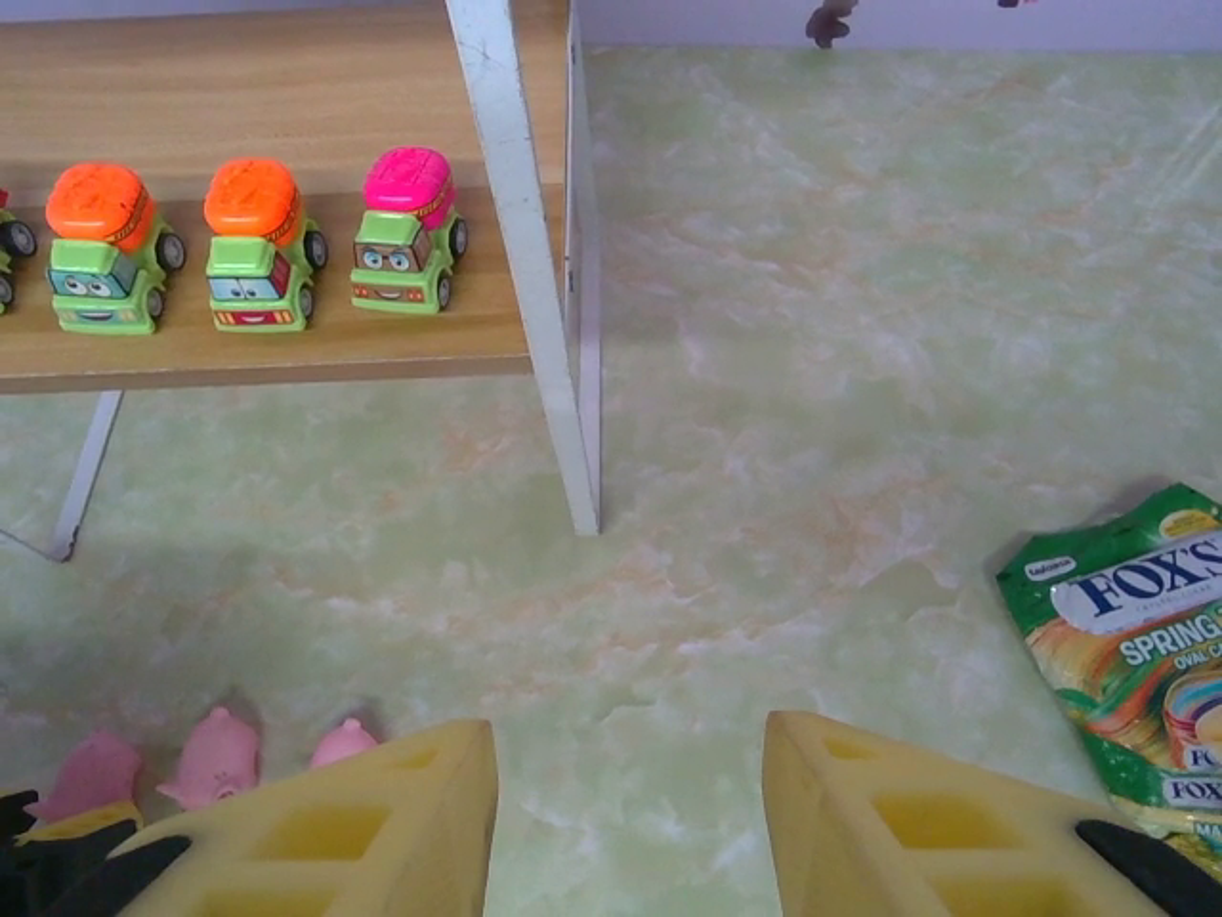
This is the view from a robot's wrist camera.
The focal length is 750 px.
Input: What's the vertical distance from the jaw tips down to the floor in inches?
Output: 10.4 in
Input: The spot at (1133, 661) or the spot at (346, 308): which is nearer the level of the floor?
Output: the spot at (1133, 661)
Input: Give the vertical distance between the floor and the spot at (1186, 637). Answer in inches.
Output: 0.9 in
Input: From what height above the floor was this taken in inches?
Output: 14.3 in
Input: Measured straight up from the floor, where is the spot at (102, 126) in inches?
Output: 6.3 in
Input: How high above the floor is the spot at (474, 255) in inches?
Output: 6.4 in
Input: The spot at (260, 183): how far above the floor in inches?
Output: 7.7 in
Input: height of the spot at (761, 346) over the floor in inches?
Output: 0.0 in
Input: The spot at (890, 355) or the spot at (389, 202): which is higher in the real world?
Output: the spot at (389, 202)
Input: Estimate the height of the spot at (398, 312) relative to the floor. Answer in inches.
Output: 6.4 in
